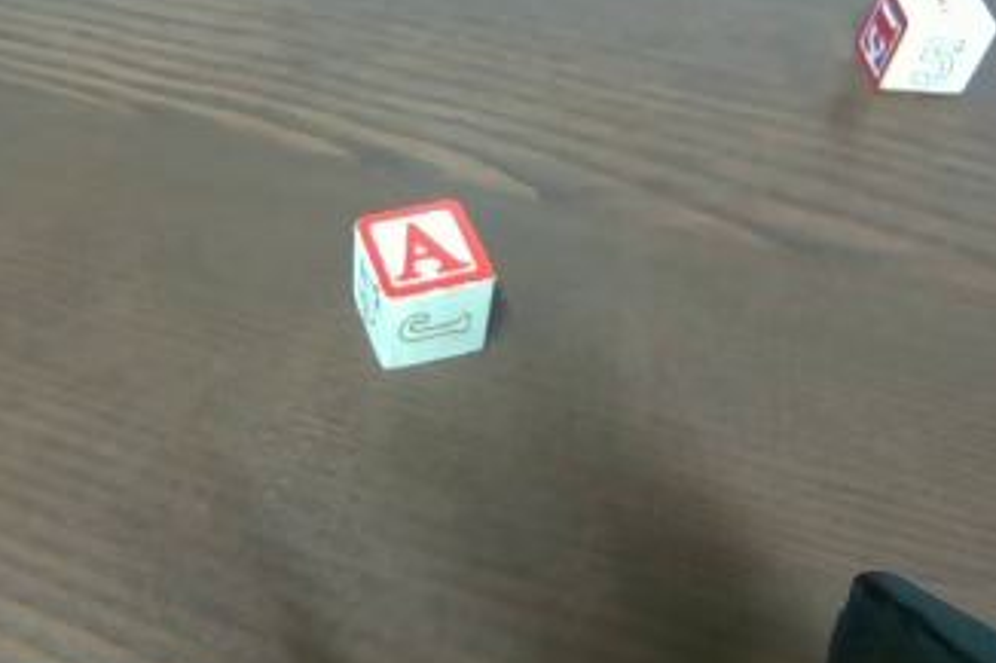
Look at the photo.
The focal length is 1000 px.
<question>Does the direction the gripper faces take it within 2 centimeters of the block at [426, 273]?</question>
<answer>No</answer>
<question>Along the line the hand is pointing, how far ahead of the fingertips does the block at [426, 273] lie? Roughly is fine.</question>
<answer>Approximately 0.16 meters.</answer>
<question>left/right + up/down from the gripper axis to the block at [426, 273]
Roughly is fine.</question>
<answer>0.01 meters right and 0.04 meters down.</answer>
